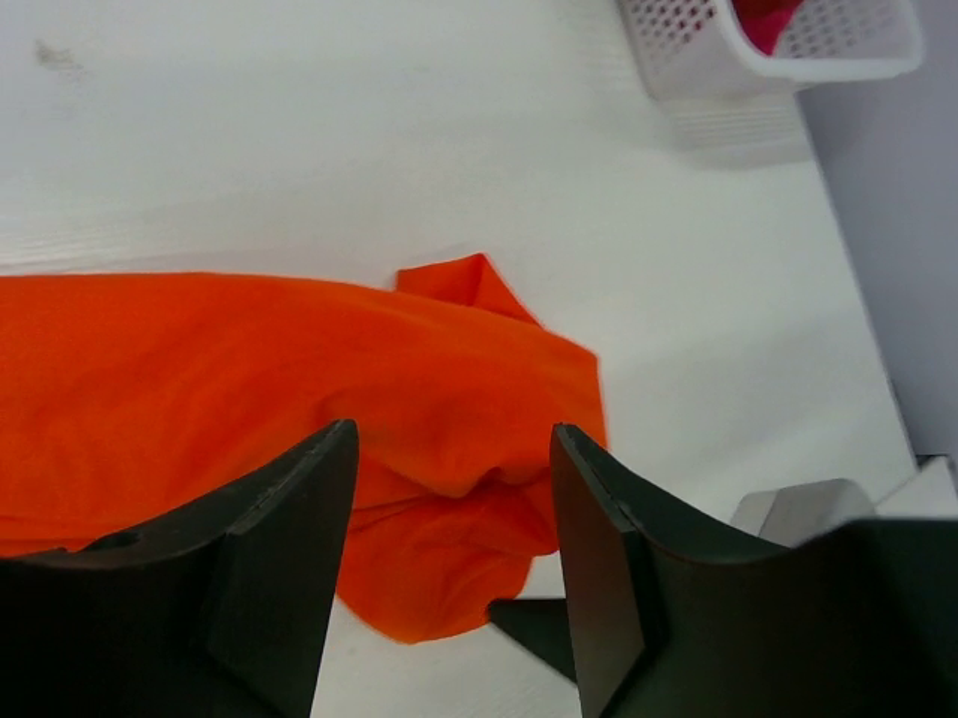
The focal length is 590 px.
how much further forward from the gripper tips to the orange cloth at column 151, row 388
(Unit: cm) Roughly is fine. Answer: About 7 cm
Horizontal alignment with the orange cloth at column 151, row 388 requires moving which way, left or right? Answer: Left
